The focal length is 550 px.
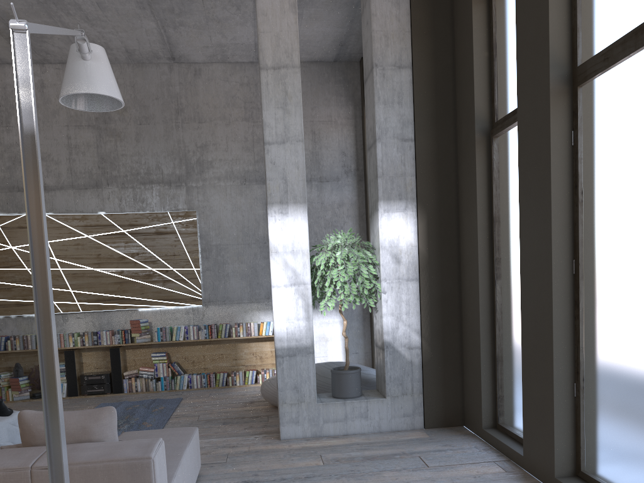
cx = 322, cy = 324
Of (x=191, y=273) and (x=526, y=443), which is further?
(x=191, y=273)

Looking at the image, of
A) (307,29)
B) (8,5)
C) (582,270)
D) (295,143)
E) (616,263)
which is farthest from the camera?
(307,29)

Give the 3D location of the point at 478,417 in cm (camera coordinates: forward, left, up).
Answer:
(559, -158, -95)

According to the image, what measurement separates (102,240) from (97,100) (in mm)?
4970

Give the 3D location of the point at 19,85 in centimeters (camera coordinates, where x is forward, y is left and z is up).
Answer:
(215, 118, 93)

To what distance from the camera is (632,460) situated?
3539 mm

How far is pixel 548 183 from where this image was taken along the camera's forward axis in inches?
157

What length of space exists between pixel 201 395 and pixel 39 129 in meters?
4.80

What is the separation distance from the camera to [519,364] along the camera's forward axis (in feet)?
16.6

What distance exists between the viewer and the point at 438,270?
230 inches

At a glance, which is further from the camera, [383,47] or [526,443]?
[383,47]

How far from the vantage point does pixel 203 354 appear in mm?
9001

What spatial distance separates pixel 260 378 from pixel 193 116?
429 cm

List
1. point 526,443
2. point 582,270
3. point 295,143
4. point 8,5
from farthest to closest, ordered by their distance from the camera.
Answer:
1. point 8,5
2. point 295,143
3. point 526,443
4. point 582,270

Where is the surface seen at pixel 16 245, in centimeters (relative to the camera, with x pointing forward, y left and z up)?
(825, 458, 118)

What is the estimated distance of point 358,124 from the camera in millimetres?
8988

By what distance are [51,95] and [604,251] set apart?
27.1 ft

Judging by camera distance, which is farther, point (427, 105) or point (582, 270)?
point (427, 105)

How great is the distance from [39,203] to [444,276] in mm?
4382

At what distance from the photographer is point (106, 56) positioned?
3998 millimetres

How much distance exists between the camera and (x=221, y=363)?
29.7ft

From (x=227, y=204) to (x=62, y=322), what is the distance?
127 inches

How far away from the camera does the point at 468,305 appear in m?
5.67
